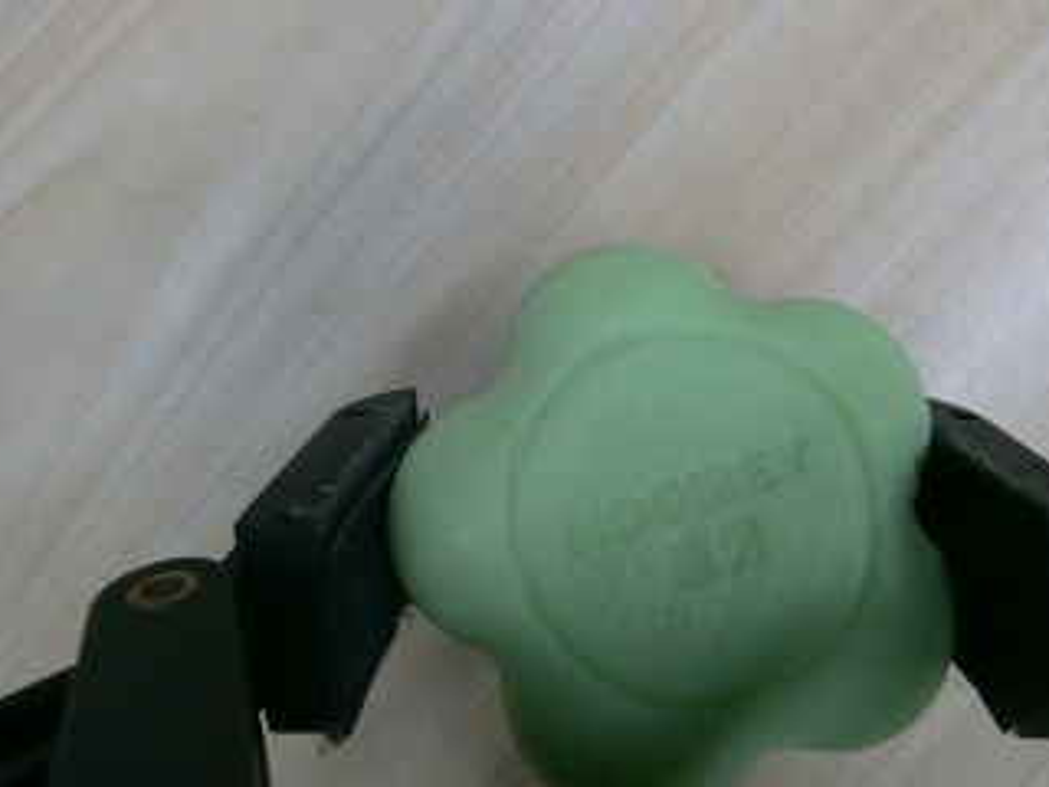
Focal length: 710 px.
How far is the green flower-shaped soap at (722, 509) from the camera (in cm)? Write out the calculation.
Real size ≈ 5.7 cm
Edge pixels: (396, 547), (914, 487)
Size in pixels = √((914 - 396)² + (547 - 487)²) = 521 px
Depth = focal length · real size / size in pixels = 710 · 5.7 / 521 = 7.8 cm
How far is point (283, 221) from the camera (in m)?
0.121
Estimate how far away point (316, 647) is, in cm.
6.9
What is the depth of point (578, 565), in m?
0.073
